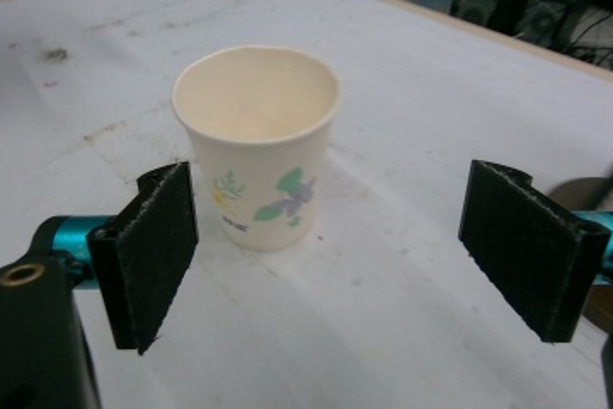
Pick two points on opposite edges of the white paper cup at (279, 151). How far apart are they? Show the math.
Physical size ≈ 9.4 cm
Opposite edges: (236, 48), (310, 225)
Size in the image = √((310 − 236)² + (225 − 48)²) = 192 px
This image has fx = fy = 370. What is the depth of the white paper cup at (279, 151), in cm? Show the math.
Depth = focal length × physical size / size in the image = 370 × 9.4 / 192 = 18.1 cm
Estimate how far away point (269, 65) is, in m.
0.179
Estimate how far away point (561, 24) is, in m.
1.363
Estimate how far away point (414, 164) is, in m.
0.241
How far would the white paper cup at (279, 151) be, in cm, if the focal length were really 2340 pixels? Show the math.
Depth = focal length × physical size / size in the image = 2340 × 9.4 / 192 = 114.6 cm
